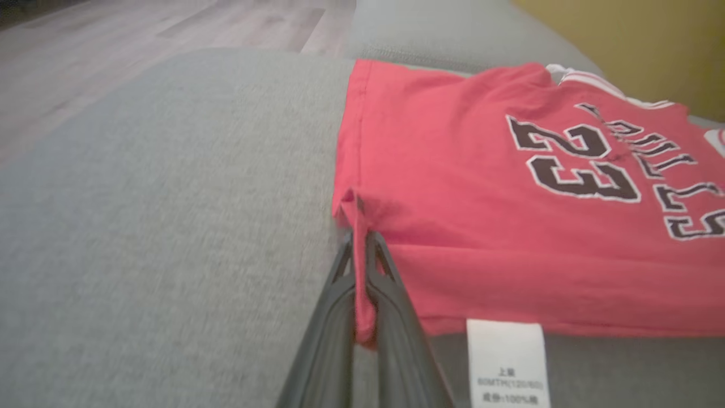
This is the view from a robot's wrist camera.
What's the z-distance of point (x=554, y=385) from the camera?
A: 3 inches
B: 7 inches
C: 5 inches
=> C
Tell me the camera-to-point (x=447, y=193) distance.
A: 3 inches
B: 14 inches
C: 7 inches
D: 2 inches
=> C
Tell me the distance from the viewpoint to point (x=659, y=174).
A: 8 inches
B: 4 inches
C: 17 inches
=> A
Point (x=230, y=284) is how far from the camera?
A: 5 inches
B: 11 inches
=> A
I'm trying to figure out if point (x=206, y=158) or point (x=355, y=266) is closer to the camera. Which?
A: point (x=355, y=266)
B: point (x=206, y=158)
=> A
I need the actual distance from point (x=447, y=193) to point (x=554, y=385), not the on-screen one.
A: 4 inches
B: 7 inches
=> A
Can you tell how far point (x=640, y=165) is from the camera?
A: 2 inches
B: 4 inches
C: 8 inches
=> C
